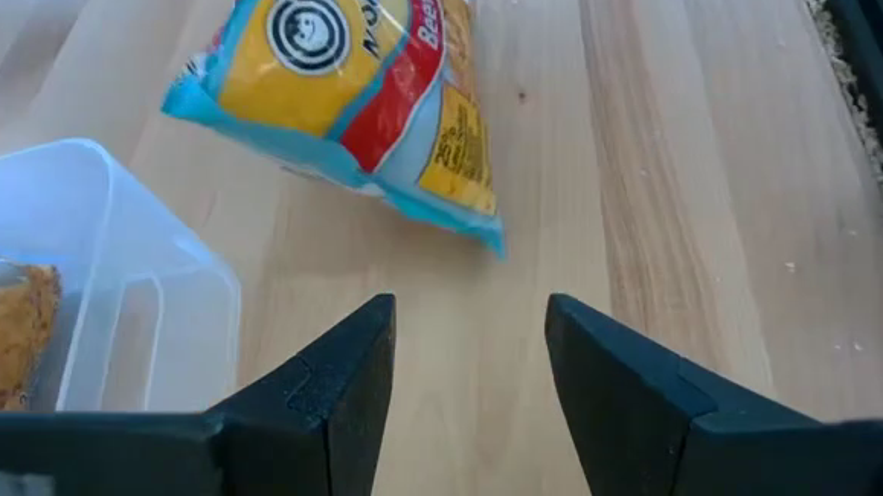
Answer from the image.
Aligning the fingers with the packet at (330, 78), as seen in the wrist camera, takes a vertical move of 47 mm up.
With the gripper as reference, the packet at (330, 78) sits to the left.
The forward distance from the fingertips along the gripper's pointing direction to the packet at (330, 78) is 51 mm.
